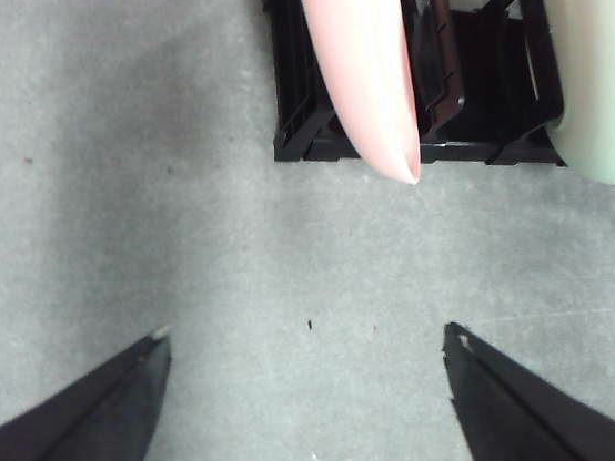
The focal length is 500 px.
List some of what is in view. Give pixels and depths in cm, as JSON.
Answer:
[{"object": "pink plate", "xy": [362, 53], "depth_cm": 19.1}]

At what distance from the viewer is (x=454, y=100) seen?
0.288 meters

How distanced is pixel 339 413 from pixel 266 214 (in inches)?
4.97

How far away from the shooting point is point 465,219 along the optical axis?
356mm

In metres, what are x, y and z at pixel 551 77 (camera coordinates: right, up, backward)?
(0.145, 0.092, -0.299)

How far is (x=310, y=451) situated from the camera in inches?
11.39

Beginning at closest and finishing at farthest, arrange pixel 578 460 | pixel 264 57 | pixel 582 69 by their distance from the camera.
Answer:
pixel 578 460
pixel 582 69
pixel 264 57

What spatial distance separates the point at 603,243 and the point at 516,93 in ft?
0.458

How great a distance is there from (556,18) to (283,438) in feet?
0.926

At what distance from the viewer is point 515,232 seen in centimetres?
36.7

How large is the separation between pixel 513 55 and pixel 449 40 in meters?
0.092

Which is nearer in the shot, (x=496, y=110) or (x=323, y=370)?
(x=323, y=370)

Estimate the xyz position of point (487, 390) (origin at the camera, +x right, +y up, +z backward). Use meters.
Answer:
(0.034, -0.031, -0.097)

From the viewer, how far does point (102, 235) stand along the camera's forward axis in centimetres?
27.7

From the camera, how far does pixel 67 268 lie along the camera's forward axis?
26.8 cm

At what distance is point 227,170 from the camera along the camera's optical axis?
1.012 feet

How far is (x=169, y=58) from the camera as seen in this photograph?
311 millimetres

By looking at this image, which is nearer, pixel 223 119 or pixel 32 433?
pixel 32 433
